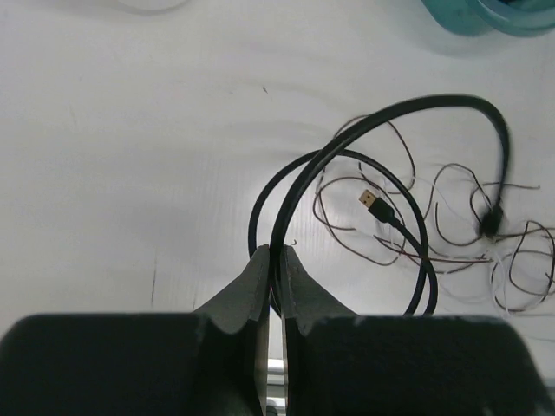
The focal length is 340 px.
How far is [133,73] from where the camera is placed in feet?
1.06

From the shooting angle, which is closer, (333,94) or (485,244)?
(333,94)

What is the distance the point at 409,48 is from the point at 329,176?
0.16 m

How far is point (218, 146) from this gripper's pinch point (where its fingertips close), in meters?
0.21

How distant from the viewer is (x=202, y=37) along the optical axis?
32.8cm

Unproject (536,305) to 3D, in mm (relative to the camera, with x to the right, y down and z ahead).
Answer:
(291, 104, 381)

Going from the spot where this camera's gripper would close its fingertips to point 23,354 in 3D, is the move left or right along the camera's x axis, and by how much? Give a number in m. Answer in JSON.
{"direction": "left", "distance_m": 0.022}

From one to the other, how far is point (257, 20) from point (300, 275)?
12.23 inches

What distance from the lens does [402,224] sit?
35.8cm

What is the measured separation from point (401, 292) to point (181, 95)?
0.30 m

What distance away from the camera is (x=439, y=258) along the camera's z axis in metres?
0.36

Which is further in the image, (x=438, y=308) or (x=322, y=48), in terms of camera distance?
(x=438, y=308)

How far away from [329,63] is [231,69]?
9.9 cm

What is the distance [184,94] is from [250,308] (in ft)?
0.97

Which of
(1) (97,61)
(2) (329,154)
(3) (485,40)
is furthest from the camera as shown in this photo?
(3) (485,40)

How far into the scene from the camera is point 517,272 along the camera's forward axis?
376mm

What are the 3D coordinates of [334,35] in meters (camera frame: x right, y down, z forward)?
(0.055, -0.181, 0.342)

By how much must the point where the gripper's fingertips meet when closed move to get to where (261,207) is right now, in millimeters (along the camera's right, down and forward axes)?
(-16, -23, 192)

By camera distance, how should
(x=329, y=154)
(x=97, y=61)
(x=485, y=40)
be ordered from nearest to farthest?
(x=329, y=154)
(x=97, y=61)
(x=485, y=40)

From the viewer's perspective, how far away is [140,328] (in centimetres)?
3.3

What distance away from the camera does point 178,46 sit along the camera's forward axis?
1.070 feet

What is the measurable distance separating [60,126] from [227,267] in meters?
0.21

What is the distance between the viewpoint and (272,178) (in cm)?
34.1

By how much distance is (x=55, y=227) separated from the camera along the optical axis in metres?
0.32

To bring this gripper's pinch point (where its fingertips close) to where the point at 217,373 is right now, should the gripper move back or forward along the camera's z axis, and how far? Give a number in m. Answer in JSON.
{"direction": "back", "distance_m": 0.104}

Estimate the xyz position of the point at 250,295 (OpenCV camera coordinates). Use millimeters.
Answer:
(-8, 22, 89)

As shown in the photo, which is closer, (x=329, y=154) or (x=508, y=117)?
(x=329, y=154)
